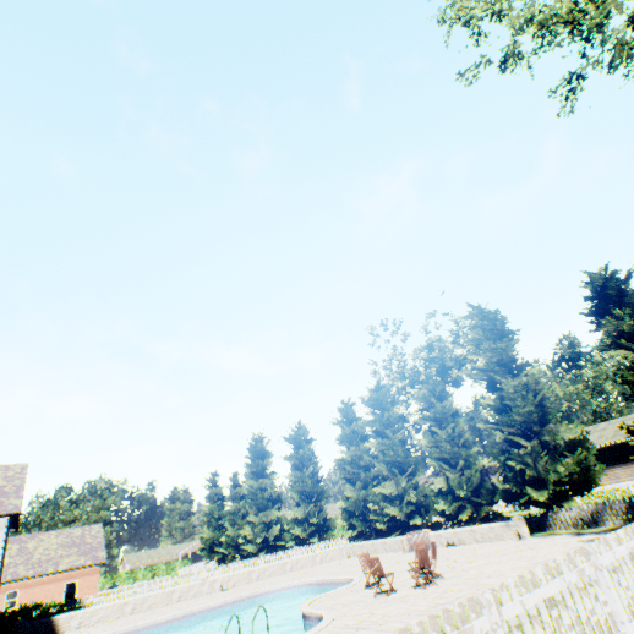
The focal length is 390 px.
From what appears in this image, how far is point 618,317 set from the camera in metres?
20.8

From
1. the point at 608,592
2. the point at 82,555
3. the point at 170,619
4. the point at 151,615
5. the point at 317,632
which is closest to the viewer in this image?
the point at 608,592

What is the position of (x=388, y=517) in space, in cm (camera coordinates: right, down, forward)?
(507, 1408, 2744)

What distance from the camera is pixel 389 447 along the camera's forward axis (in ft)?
97.6

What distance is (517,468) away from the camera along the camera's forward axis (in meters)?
20.7

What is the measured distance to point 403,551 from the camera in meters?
25.1

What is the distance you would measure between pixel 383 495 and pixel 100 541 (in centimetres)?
3793

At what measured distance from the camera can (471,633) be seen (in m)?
3.97

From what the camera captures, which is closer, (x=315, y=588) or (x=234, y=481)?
(x=315, y=588)

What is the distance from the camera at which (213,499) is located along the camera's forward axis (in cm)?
5530

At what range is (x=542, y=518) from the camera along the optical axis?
878 inches

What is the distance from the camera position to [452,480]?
1009 inches

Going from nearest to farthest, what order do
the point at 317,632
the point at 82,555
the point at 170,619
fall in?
the point at 317,632
the point at 170,619
the point at 82,555

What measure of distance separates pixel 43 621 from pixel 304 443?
2287cm

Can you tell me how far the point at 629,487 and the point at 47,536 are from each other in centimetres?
6143

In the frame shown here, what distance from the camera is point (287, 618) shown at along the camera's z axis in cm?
2055

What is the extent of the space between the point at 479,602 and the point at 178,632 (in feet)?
65.4

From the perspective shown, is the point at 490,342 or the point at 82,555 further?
the point at 82,555

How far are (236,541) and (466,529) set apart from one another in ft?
116

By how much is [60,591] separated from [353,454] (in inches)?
1379

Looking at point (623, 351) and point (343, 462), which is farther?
point (343, 462)

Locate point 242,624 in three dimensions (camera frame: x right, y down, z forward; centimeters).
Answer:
(-368, 1552, 1979)

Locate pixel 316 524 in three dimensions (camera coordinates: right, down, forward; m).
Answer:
(0.01, 18.68, 35.20)
